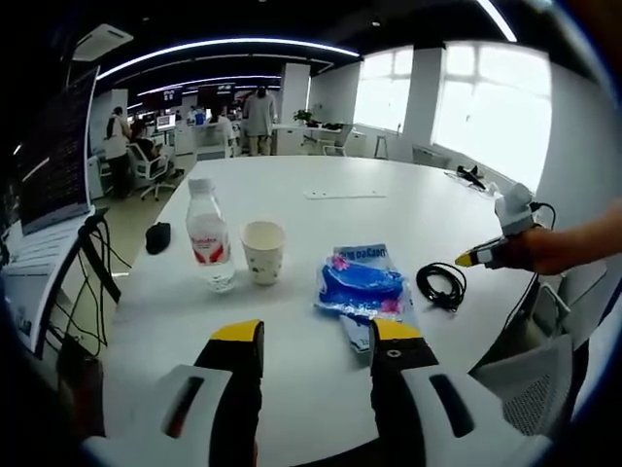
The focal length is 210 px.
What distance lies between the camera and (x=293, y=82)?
16.227ft

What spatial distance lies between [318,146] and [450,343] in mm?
3408

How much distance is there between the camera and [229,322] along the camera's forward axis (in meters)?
0.244

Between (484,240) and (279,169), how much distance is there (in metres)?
0.848

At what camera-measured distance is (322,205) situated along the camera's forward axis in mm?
573

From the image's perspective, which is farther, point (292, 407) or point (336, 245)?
point (336, 245)

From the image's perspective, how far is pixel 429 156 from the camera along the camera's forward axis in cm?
215.5

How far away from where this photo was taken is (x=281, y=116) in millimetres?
5406

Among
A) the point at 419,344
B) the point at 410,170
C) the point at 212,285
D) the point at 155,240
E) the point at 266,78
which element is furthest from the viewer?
the point at 266,78

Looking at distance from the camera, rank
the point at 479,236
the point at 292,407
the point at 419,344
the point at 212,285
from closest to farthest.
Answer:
the point at 419,344 → the point at 292,407 → the point at 212,285 → the point at 479,236

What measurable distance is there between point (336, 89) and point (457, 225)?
5918 millimetres

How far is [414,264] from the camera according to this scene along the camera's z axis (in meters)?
0.390

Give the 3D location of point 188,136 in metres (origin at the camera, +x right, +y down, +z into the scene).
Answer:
(-3.128, -2.304, 3.856)

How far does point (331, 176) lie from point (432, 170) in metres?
0.992

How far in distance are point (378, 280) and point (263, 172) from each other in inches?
26.03

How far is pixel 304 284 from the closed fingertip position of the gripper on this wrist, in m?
0.203

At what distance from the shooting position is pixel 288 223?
0.477 m

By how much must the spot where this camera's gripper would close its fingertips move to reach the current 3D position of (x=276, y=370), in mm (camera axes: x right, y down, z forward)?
(-45, 112, 74)

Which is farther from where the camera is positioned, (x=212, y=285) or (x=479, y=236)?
(x=479, y=236)

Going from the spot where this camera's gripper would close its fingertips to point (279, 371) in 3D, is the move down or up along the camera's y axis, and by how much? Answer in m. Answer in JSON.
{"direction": "down", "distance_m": 0.113}

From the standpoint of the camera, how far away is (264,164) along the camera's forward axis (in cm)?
90.4

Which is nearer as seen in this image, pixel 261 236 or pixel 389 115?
pixel 261 236

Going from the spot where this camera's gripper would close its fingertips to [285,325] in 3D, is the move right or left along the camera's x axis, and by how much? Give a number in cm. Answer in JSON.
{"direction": "left", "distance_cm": 4.0}

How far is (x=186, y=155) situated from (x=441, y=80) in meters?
5.532

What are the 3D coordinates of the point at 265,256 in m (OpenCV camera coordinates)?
(-0.069, 0.033, 0.269)

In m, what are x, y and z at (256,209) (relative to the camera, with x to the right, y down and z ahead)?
(-0.160, -0.058, 0.521)

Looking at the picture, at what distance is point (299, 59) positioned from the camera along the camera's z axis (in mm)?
4393
